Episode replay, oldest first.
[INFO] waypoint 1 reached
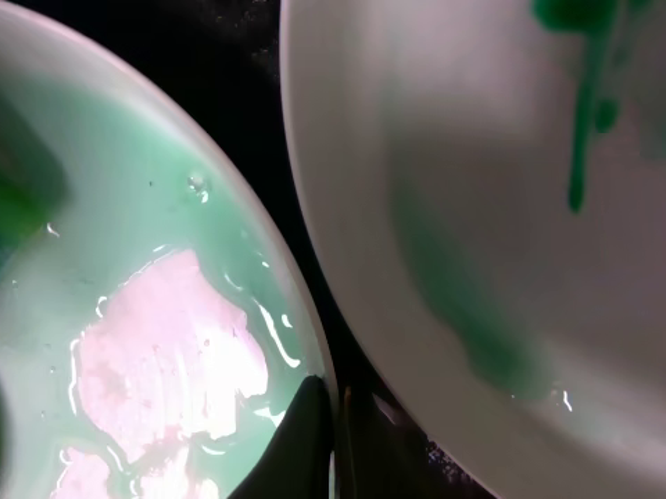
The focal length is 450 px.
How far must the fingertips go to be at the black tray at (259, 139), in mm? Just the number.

60

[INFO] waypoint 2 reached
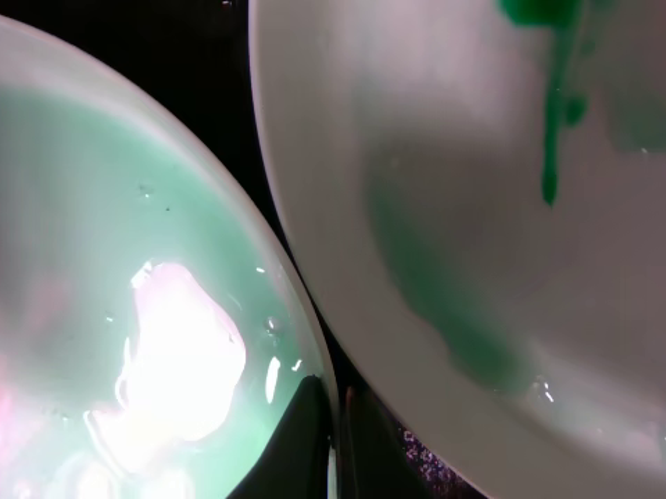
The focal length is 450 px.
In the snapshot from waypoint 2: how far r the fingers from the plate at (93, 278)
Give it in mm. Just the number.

62

